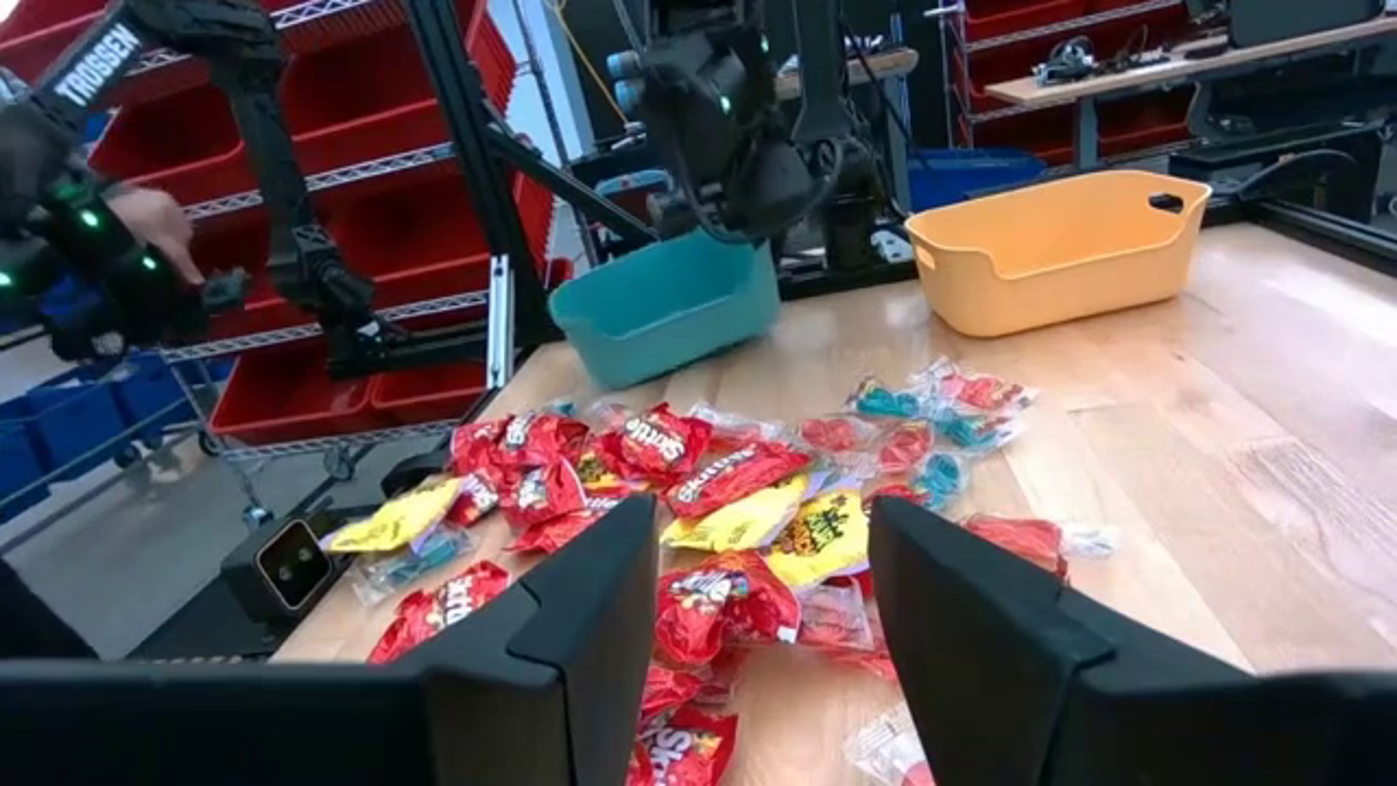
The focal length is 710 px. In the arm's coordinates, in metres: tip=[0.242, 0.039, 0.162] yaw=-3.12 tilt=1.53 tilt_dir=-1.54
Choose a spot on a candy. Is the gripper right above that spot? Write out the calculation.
Candy: at (725, 601)
Going straight down, the gripper lands: below the picture
Error right in the picture ≈ -0.031 m
Error up in the picture ≈ 0.143 m
Picture right, in the arm's axes = (cos(yaw), sin(yaw)) = (cos(-3.12), sin(-3.12)) = (-1.000, -0.022)
Picture up, in the arm's axes = (-sin(yaw), cos(yaw)) = (0.022, -1.000)
Move = error right * picture right + error up * picture up = -0.031 * (-1.000, -0.022) + 0.143 * (0.022, -1.000) = (0.034, -0.142) m
Goal = tip + move = (0.242, 0.039) + (0.034, -0.142) = (0.276, -0.103) m
Distance to move = sqrt(0.034^2 + (-0.142)^2) = 0.146 m
Lined up (within 0.02 m)? 0.146 >= 0.02, so no
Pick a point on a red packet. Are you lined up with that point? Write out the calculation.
Red packet: at (448, 599)
Going straight down, the gripper lands: below the picture
Error right in the picture ≈ -0.187 m
Error up in the picture ≈ 0.214 m
Picture right, in the arm's axes = (cos(yaw), sin(yaw)) = (cos(-3.12), sin(-3.12)) = (-1.000, -0.022)
Picture up, in the arm's axes = (-sin(yaw), cos(yaw)) = (0.022, -1.000)
Move = error right * picture right + error up * picture up = -0.187 * (-1.000, -0.022) + 0.214 * (0.022, -1.000) = (0.192, -0.210) m
Goal = tip + move = (0.242, 0.039) + (0.192, -0.210) = (0.434, -0.171) m
Distance to move = sqrt(0.192^2 + (-0.210)^2) = 0.285 m
Lined up (within 0.02 m)? 0.285 >= 0.02, so no
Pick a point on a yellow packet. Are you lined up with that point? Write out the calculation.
Yellow packet: at (409, 514)
Going straight down, the gripper lands: below the picture
Error right in the picture ≈ -0.240 m
Error up in the picture ≈ 0.300 m
Picture right, in the arm's axes = (cos(yaw), sin(yaw)) = (cos(-3.12), sin(-3.12)) = (-1.000, -0.022)
Picture up, in the arm's axes = (-sin(yaw), cos(yaw)) = (0.022, -1.000)
Move = error right * picture right + error up * picture up = -0.240 * (-1.000, -0.022) + 0.300 * (0.022, -1.000) = (0.247, -0.295) m
Goal = tip + move = (0.242, 0.039) + (0.247, -0.295) = (0.489, -0.256) m
Distance to move = sqrt(0.247^2 + (-0.295)^2) = 0.385 m
Lined up (within 0.02 m)? 0.385 >= 0.02, so no
